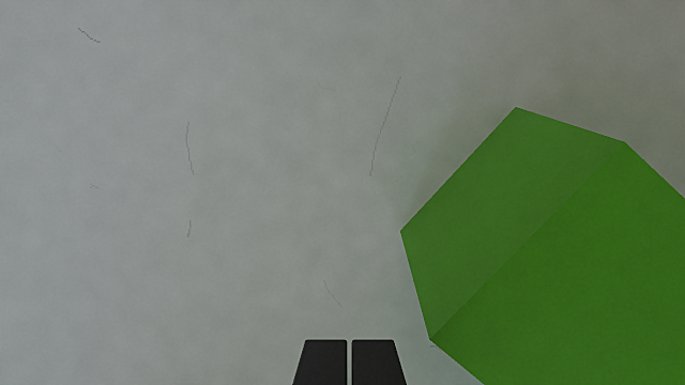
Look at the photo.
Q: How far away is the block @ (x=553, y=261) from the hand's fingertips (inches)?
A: Around 2.1 inches.
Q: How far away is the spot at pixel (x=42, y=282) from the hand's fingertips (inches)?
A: Around 4.9 inches.
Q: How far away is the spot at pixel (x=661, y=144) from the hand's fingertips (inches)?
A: Around 5.0 inches.
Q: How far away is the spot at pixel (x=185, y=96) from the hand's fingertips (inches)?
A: Around 4.0 inches.
